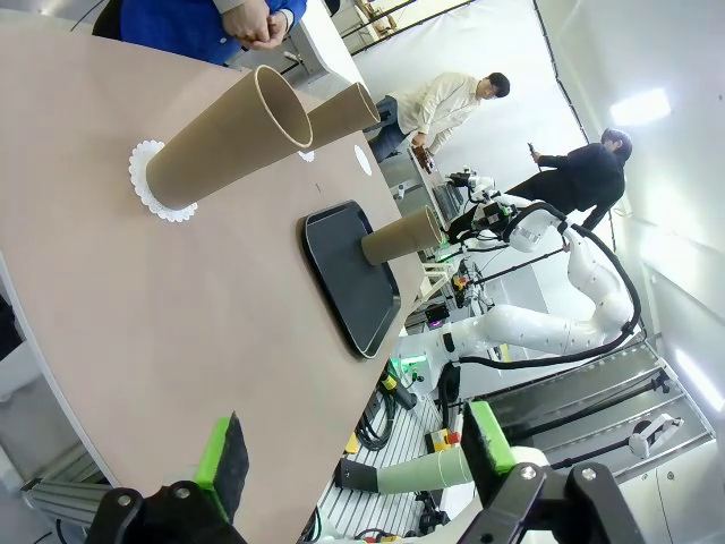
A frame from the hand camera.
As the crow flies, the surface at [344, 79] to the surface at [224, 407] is 139.1 cm.
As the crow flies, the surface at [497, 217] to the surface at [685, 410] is 319.0 cm.
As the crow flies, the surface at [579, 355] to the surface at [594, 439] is 293.1 cm.
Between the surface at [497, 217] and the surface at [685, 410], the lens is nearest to the surface at [497, 217].
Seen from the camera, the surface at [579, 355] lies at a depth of 102.7 cm.
